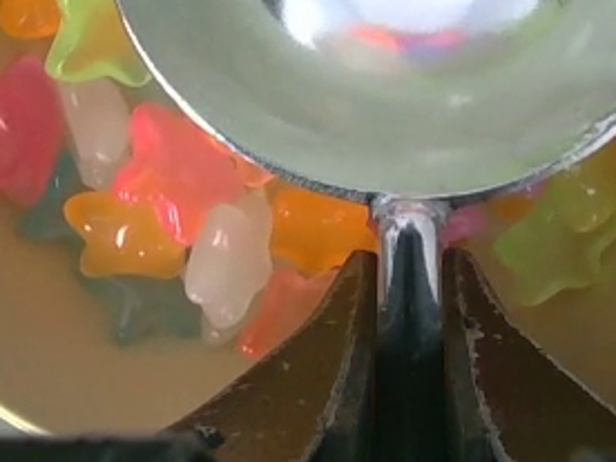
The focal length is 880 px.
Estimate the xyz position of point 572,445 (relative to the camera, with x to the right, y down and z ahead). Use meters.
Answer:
(0.023, 0.019, 0.076)

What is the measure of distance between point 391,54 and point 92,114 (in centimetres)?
6.8

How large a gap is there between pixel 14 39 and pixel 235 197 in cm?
4.4

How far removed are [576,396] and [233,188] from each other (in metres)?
0.080

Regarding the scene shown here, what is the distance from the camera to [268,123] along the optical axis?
0.353ft

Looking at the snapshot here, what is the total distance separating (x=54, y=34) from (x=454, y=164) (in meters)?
0.074

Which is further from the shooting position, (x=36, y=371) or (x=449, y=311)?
(x=36, y=371)

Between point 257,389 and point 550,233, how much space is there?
0.251ft

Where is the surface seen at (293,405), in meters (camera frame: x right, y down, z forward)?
(-0.001, 0.017, 0.088)

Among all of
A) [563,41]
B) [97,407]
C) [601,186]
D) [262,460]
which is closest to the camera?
[262,460]

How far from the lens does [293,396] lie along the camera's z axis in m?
0.090

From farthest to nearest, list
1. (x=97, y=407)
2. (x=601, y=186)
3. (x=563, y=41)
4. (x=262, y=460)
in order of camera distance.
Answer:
(x=97, y=407)
(x=601, y=186)
(x=563, y=41)
(x=262, y=460)

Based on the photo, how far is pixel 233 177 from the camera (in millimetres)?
152

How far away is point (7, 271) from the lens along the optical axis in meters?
0.162

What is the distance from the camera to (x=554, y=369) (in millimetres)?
96

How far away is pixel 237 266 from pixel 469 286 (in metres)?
0.048

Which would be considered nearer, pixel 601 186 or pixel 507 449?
pixel 507 449

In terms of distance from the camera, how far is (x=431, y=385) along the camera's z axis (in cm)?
10.6

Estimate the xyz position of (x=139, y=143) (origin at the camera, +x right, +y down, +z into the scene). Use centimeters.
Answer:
(-2.8, -1.5, 15.5)

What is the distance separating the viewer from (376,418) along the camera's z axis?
0.363 feet

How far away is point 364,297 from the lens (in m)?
0.121

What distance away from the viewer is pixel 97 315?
171 mm
